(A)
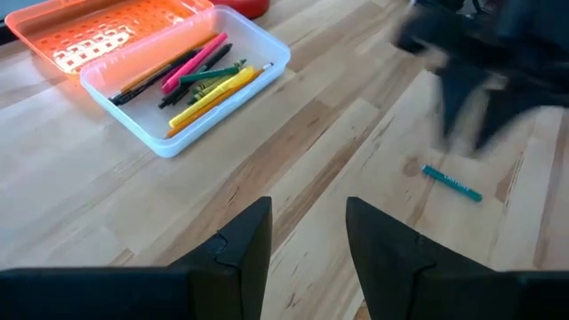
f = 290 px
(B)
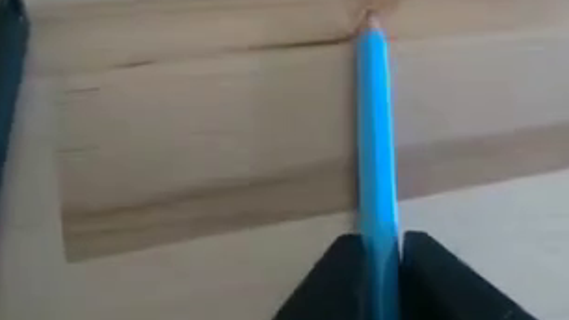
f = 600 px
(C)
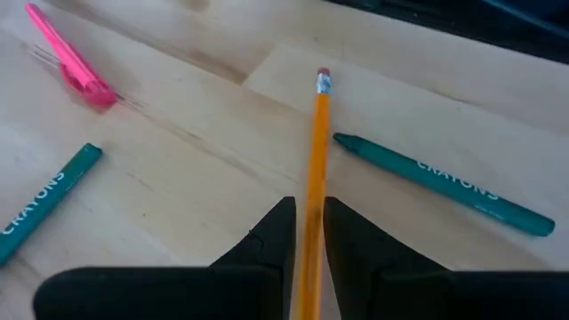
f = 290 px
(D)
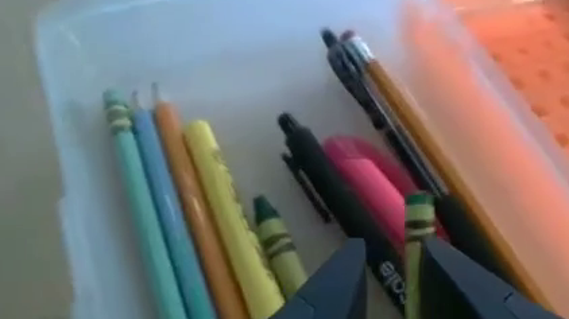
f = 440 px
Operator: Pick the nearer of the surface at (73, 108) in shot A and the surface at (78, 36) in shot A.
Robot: the surface at (73, 108) in shot A
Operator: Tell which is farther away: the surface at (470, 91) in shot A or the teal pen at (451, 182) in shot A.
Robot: the teal pen at (451, 182) in shot A
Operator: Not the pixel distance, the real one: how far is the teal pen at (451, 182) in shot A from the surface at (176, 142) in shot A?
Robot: about 31.8 centimeters
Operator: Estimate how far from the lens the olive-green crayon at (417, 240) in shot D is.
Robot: about 9.8 centimeters
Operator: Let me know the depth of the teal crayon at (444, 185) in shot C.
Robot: about 11.7 centimeters
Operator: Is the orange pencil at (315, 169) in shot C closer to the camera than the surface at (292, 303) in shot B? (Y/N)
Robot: N
